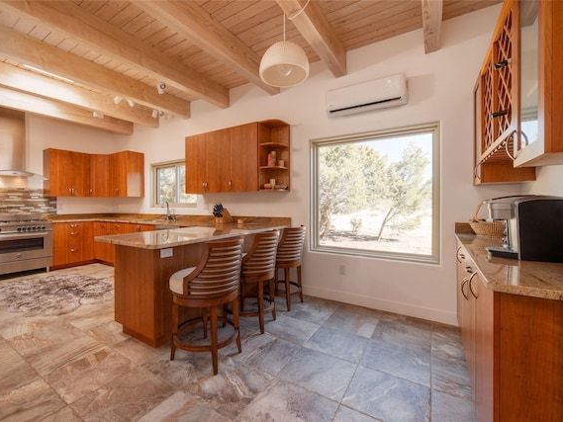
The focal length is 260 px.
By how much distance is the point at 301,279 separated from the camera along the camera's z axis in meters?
3.37

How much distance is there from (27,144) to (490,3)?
723 cm

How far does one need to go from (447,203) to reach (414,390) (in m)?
1.79

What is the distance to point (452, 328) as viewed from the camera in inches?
102

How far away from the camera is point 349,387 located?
176 centimetres

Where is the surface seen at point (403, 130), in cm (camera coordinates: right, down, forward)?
(135, -89, 294)

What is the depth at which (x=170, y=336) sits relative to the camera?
2.27 meters

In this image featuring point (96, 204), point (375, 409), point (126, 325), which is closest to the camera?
point (375, 409)

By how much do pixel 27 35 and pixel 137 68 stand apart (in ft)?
3.81

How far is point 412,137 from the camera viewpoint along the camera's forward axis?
2.98 metres

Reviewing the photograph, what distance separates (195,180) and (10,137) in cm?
352

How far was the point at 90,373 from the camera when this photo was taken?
6.00ft

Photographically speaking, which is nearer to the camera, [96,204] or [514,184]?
[514,184]

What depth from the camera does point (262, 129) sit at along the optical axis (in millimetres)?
3597

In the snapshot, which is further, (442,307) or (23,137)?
(23,137)

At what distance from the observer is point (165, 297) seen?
7.23ft

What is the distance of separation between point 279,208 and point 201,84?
2109mm

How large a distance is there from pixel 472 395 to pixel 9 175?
698cm

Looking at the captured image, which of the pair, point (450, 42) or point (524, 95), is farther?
point (450, 42)

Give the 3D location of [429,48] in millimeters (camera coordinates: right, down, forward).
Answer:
(1504, -1655, 2703)

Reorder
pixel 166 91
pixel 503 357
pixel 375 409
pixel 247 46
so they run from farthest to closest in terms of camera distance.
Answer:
pixel 166 91 > pixel 247 46 > pixel 375 409 > pixel 503 357

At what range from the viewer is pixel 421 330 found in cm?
254

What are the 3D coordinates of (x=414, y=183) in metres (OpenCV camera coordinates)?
(1.48, -0.31, 2.98)
